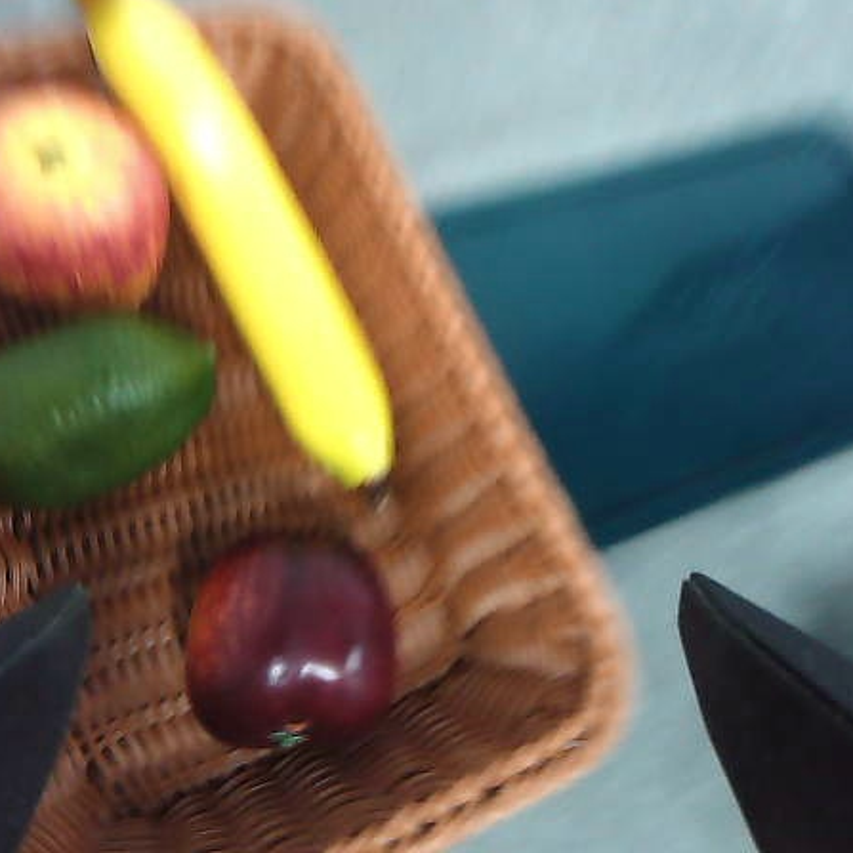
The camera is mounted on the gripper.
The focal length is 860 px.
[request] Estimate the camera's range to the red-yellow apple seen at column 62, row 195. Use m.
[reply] 0.271
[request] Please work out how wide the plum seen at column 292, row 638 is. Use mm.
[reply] 62
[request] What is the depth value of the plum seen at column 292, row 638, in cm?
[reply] 24.3
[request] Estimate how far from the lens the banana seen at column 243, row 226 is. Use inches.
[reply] 12.0
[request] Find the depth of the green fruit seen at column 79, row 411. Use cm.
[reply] 26.1
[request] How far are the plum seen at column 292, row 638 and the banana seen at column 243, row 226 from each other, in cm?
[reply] 14.4
